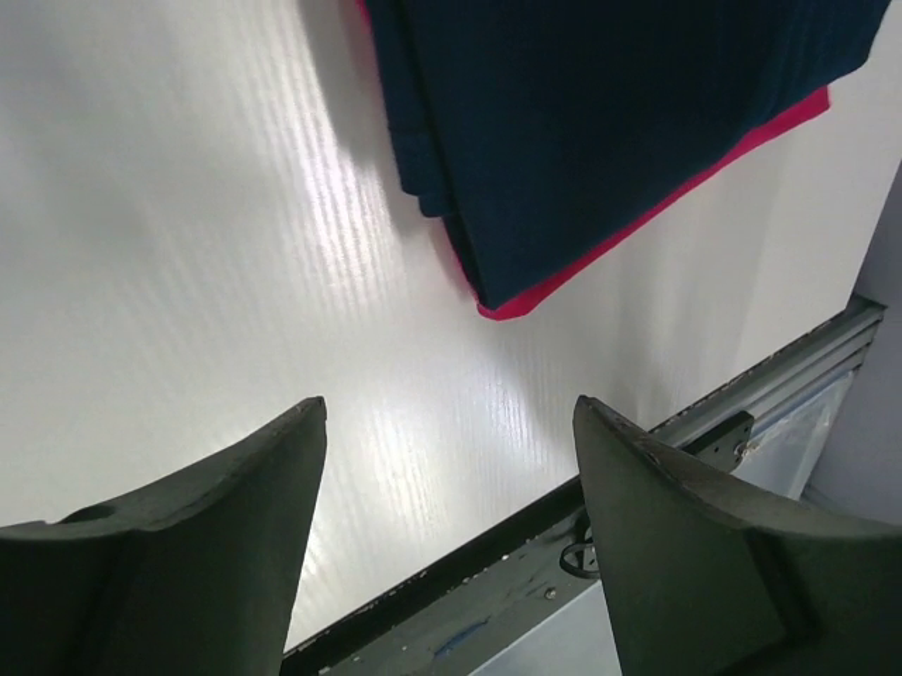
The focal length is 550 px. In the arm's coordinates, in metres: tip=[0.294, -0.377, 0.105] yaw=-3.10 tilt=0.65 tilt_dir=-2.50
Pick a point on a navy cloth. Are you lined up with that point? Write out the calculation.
Navy cloth: at (546, 120)
Going straight down, the gripper lands at: (327, 287)
Offset right in the image ≈ 0.067 m
Offset up in the image ≈ 0.061 m
Image right, in the arm's axes = (cos(yaw), sin(yaw)) = (cos(-3.10), sin(-3.10)) = (-0.999, -0.042)
Image up, in the arm's axes = (-sin(yaw), cos(yaw)) = (0.042, -0.999)
Move = offset right * image right + offset up * image up = 0.067 * (-0.999, -0.042) + 0.061 * (0.042, -0.999) = (-0.064, -0.064) m
Goal = tip + move = (0.294, -0.377) + (-0.064, -0.064) = (0.230, -0.441) m
Length of the move = sqrt((-0.064)^2 + (-0.064)^2) = 0.091 m
Lined up (within 0.02 m)? 0.091 >= 0.02, so no
